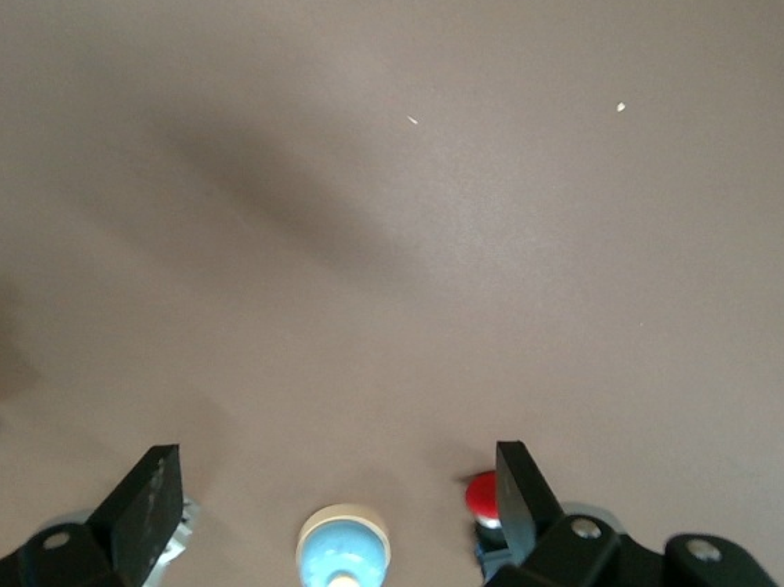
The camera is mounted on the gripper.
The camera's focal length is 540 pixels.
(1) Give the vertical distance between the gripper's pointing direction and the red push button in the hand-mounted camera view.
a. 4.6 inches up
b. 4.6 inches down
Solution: b. 4.6 inches down
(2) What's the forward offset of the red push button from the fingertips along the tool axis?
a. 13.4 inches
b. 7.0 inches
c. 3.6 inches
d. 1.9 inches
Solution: b. 7.0 inches
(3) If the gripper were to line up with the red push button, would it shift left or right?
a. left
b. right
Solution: b. right
